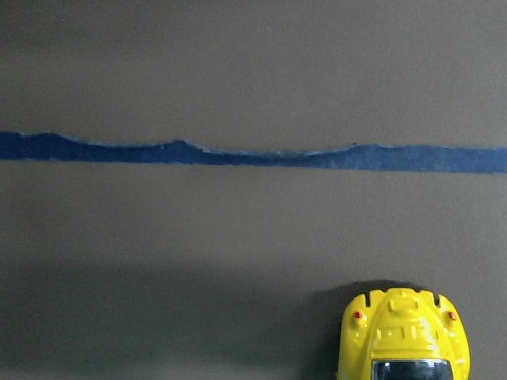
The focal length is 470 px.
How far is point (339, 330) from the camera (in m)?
0.183
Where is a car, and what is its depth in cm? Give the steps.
Location: (403, 374)
Edge pixels: (337, 371), (469, 371)
Size in pixels = 469 - 337 = 132 px
Actual size ≈ 4.5 cm
Distance = focal length * actual size / size in pixels = 470 * 4.5 / 132 = 16.0 cm
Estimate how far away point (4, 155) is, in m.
0.172
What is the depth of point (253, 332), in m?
0.184
